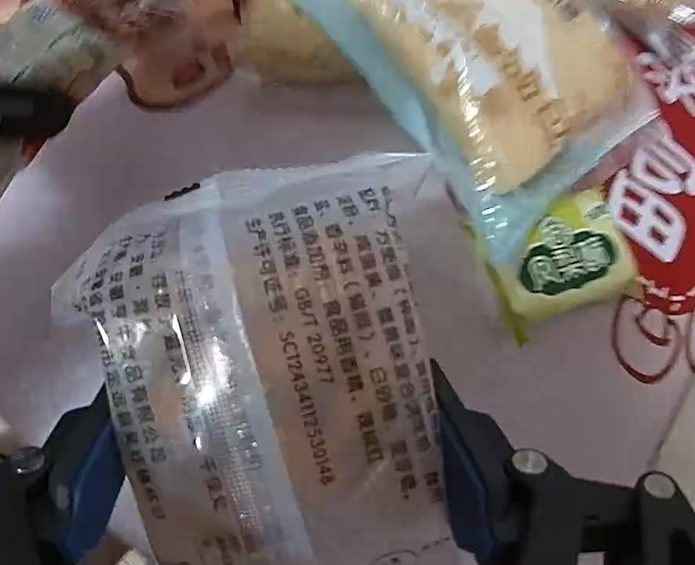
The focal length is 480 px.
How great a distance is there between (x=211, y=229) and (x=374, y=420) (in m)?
0.051

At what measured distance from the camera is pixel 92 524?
69 mm

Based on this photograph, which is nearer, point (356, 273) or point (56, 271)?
point (356, 273)

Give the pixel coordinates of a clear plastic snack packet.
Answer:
(261, 390)

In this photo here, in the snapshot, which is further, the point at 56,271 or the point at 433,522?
the point at 56,271

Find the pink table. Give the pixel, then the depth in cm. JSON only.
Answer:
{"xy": [135, 186], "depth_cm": 17.2}

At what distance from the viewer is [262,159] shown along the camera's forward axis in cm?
17.6

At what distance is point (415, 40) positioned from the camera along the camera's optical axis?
0.447 ft

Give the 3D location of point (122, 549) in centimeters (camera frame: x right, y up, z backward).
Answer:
(-7.7, -9.9, -14.0)

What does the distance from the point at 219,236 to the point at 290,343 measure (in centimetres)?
2.6

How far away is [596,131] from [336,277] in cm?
13.4

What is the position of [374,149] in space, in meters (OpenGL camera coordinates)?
(0.011, 0.050, -0.179)

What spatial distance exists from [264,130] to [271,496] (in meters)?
0.138

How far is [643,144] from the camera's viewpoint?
185 millimetres

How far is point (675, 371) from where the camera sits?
16.2 centimetres

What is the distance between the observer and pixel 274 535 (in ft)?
0.293

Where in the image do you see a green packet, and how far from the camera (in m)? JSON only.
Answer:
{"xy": [567, 257], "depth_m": 0.153}

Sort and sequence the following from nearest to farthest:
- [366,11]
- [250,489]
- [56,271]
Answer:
[250,489] → [366,11] → [56,271]

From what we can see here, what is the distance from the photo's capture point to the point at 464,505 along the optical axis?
0.082 metres

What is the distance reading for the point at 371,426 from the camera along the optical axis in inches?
3.70
